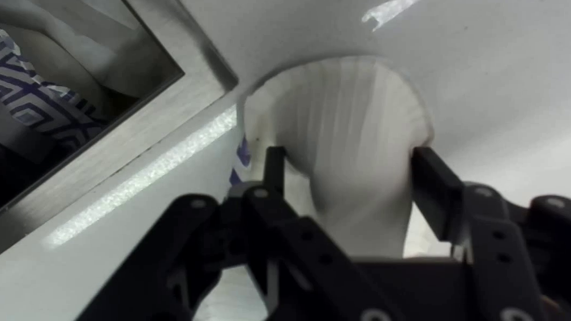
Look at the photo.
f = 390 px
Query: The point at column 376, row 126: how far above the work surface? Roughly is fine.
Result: The point at column 376, row 126 is 2 cm above the work surface.
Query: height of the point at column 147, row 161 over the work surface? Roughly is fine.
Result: Measured up from the work surface, the point at column 147, row 161 is at 0 cm.
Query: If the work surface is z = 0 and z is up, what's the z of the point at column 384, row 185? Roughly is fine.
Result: Measured up from the work surface, the point at column 384, row 185 is at 3 cm.
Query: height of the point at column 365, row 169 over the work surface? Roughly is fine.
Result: Relative to the work surface, the height of the point at column 365, row 169 is 3 cm.
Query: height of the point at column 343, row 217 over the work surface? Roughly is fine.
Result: The point at column 343, row 217 is 3 cm above the work surface.
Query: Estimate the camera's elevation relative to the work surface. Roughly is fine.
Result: The camera is 17 cm above the work surface.
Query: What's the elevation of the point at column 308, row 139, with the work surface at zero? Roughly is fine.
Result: Relative to the work surface, the height of the point at column 308, row 139 is 2 cm.
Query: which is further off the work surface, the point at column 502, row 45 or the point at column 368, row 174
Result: The one that's higher is the point at column 368, row 174.
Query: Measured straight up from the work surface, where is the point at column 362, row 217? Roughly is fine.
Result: The point at column 362, row 217 is 3 cm above the work surface.
